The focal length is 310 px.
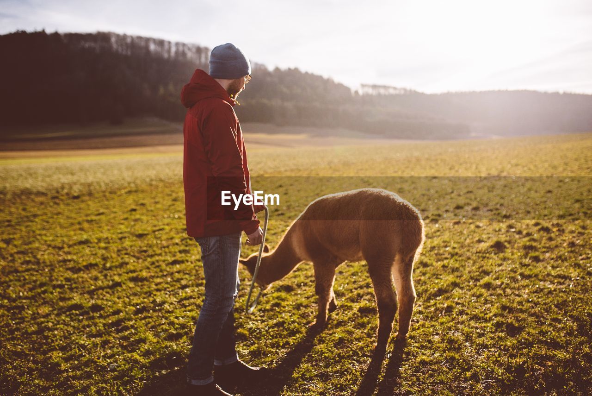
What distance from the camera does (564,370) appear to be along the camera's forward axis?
11.1ft

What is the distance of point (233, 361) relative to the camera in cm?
351

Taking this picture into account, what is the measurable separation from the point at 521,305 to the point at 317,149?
42.1m

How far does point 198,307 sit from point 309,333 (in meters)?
2.05

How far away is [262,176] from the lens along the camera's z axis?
20688 mm

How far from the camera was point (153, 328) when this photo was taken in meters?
4.73

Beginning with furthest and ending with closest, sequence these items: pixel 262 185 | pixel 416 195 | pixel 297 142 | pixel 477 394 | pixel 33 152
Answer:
pixel 297 142
pixel 33 152
pixel 262 185
pixel 416 195
pixel 477 394

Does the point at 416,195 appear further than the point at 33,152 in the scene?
No

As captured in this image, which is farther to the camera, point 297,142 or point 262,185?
point 297,142

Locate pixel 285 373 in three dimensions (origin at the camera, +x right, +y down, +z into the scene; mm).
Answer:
(-131, 2101, 3676)

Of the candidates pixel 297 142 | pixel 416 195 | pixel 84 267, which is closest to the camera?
pixel 84 267

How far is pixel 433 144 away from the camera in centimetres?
4775

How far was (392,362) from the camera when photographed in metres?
3.72

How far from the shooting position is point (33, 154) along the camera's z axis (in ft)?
138

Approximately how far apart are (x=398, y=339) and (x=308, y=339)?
121 centimetres

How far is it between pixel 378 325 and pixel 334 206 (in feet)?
5.66

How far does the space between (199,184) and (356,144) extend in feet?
194

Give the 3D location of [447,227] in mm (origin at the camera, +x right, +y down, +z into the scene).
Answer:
(4281, 821, 8617)

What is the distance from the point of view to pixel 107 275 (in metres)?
6.80

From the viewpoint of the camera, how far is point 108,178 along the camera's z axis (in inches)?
843

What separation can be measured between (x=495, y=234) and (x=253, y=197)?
7.38 metres

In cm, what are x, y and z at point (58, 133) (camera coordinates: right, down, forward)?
(-5367, -1466, 6925)

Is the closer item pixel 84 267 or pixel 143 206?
pixel 84 267
